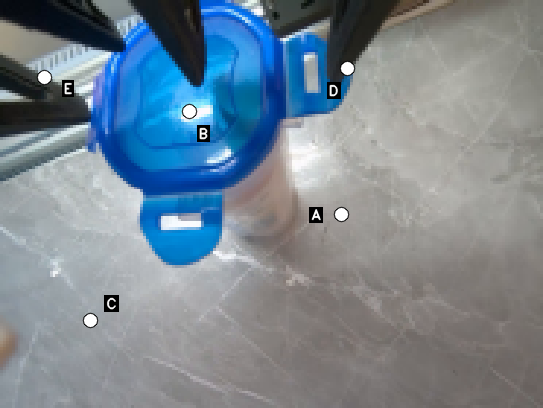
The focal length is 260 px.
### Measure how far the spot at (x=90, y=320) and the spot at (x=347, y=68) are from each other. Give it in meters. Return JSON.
{"result_m": 0.296}

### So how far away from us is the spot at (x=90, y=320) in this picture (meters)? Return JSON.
{"result_m": 0.244}

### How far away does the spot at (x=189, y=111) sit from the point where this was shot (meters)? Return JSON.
{"result_m": 0.107}

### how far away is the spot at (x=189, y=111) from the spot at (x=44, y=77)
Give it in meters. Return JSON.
{"result_m": 0.065}

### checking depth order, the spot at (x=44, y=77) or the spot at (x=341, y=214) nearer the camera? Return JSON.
{"result": "spot at (x=44, y=77)"}

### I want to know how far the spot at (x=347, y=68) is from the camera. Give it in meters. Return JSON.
{"result_m": 0.084}

